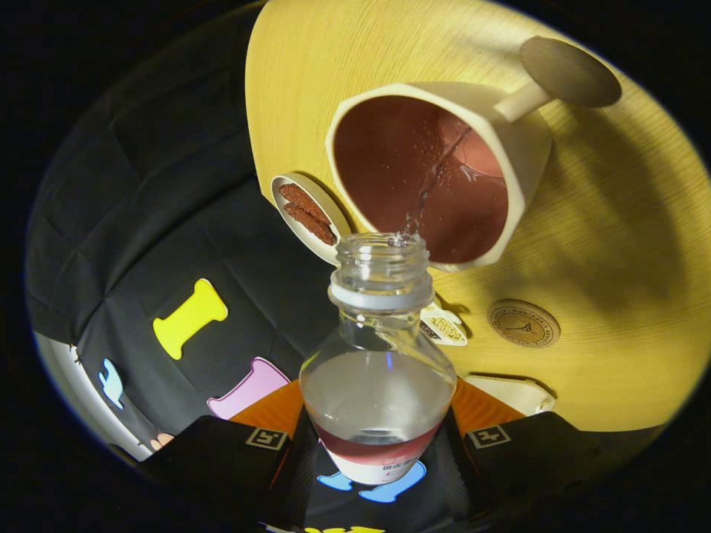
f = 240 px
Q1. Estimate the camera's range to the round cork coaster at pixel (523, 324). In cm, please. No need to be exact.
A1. 23

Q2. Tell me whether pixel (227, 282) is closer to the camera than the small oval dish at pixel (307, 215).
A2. No.

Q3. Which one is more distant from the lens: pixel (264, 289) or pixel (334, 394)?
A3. pixel (264, 289)

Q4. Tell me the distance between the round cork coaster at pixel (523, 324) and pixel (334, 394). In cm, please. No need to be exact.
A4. 26

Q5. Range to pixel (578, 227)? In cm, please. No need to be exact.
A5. 11

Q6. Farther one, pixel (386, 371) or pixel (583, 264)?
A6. pixel (583, 264)

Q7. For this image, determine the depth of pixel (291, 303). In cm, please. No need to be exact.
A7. 65

